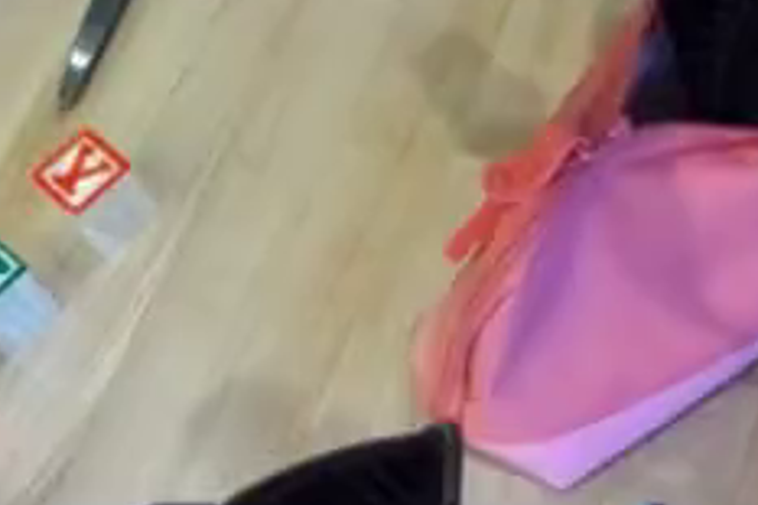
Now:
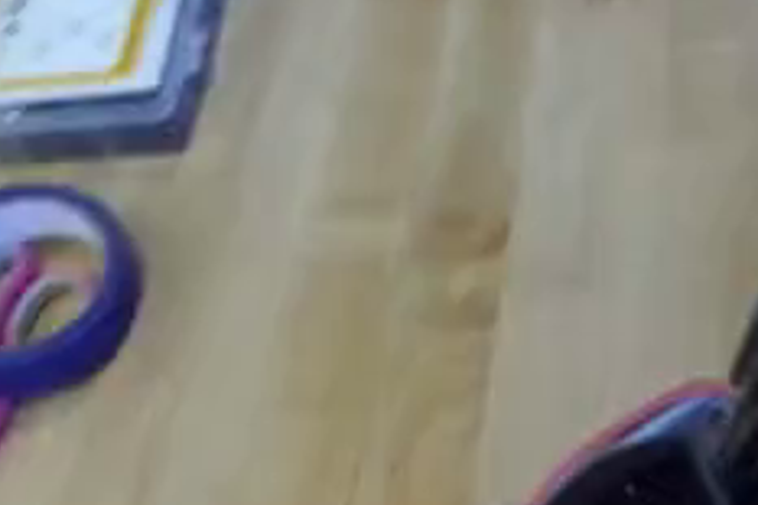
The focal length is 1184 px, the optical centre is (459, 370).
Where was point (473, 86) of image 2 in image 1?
out of view
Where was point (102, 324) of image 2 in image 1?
out of view
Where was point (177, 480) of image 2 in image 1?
out of view
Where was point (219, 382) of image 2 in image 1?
out of view
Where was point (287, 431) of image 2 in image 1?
out of view
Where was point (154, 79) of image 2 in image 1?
out of view
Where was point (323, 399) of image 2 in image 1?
out of view
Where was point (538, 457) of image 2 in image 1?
out of view
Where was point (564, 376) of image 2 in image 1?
out of view
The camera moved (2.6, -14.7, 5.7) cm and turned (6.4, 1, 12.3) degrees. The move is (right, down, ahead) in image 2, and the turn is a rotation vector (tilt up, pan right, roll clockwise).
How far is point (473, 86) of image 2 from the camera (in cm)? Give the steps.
Match in image 1: out of view, so can't triangulate
Estimated depth: about 54.6 cm
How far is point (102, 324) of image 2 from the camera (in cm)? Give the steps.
Match in image 1: out of view, so can't triangulate
Estimated depth: about 49.5 cm
